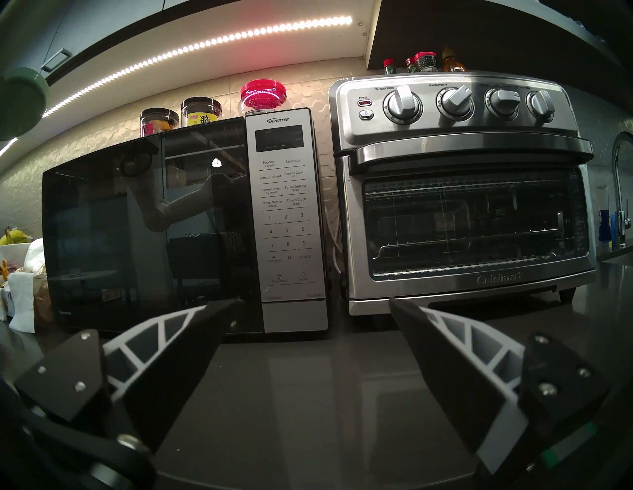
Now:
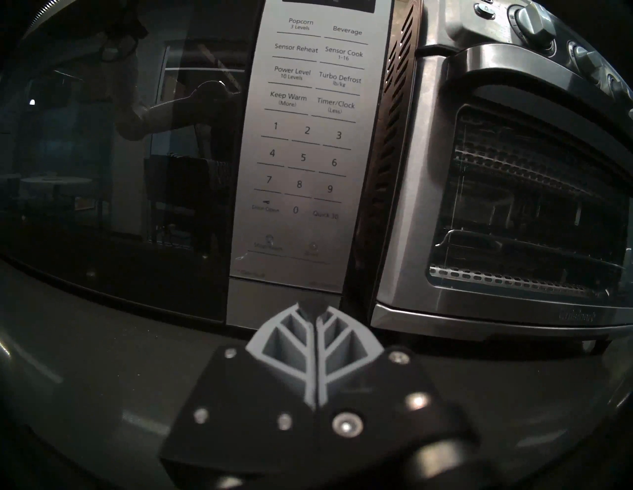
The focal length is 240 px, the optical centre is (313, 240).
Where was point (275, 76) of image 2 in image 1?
[263, 194]
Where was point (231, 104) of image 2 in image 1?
[245, 212]
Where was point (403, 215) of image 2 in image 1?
[348, 246]
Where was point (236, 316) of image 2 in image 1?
[270, 326]
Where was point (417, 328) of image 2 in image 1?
[378, 310]
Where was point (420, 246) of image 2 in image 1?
[361, 260]
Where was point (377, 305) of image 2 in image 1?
[349, 300]
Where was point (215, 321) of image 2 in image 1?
[257, 333]
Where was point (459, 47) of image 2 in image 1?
[355, 146]
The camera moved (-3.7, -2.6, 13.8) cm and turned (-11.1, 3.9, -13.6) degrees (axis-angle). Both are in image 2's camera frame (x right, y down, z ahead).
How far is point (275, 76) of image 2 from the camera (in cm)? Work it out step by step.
In image 1: (263, 194)
Lens distortion: too large to triangulate
Estimated depth ≈ 14.6 cm
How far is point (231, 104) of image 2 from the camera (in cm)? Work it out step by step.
In image 1: (245, 212)
Lens distortion: too large to triangulate
Estimated depth ≈ 15.1 cm
